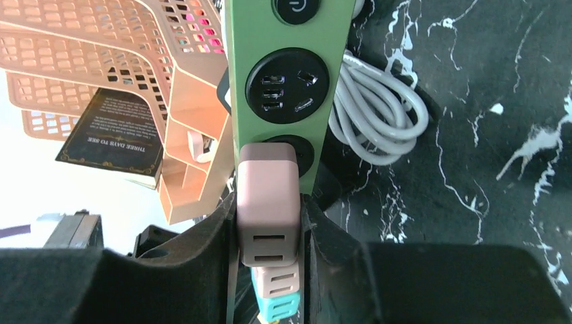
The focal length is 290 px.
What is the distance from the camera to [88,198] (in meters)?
0.649

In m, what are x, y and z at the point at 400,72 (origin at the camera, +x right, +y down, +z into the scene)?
(0.079, -0.064, 0.201)

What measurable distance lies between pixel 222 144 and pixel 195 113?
2.14 inches

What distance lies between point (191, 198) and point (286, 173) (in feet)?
1.358

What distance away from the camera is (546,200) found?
0.486 ft

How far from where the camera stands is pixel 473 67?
0.164 meters

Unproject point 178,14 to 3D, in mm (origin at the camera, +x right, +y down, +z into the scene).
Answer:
(-140, -195, 376)

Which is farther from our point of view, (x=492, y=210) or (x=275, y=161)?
(x=492, y=210)

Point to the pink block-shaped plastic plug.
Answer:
(268, 202)

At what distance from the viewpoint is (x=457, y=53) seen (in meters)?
0.169

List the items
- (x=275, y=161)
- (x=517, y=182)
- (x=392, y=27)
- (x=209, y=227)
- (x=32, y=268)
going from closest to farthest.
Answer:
1. (x=32, y=268)
2. (x=209, y=227)
3. (x=275, y=161)
4. (x=517, y=182)
5. (x=392, y=27)

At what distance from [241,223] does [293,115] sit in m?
0.050

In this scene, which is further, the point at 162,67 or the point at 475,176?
the point at 162,67

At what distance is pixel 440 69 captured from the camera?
17.9cm

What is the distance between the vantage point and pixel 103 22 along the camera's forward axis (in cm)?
42.9

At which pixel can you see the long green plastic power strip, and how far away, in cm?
(286, 40), 10.3 cm

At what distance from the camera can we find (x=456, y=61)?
17.1cm

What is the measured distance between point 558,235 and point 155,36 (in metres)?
0.517

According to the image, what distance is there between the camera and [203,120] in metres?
0.387
